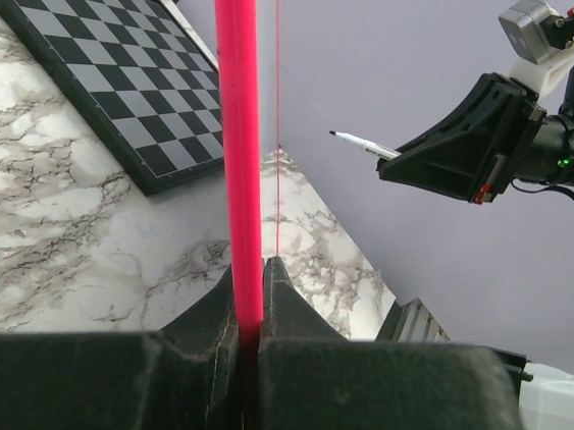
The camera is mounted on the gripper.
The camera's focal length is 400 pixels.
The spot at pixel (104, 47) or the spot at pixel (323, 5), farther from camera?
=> the spot at pixel (323, 5)
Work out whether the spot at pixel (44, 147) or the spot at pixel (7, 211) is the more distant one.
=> the spot at pixel (44, 147)
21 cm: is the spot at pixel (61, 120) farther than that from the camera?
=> yes
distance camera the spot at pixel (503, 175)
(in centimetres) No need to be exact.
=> 34 cm
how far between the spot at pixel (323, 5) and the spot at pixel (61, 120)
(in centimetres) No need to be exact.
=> 50 cm
